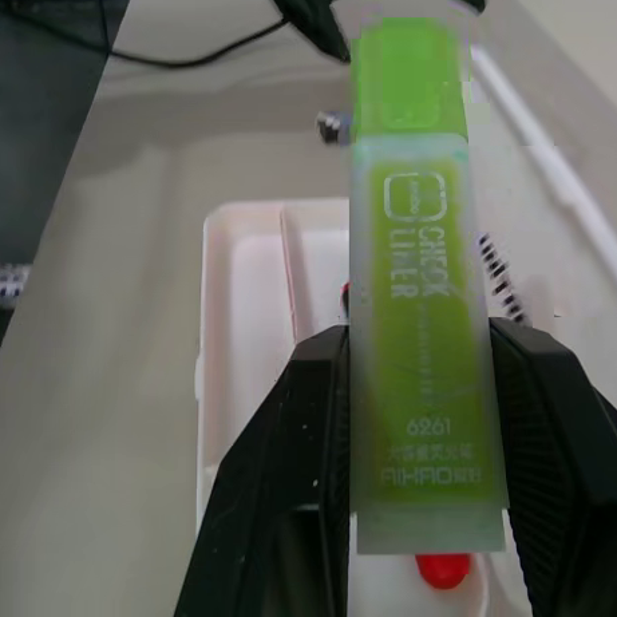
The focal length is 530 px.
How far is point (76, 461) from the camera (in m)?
0.19
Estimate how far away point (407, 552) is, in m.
0.08
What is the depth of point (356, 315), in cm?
9.0
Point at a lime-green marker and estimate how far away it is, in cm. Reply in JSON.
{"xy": [428, 477], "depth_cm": 7.9}
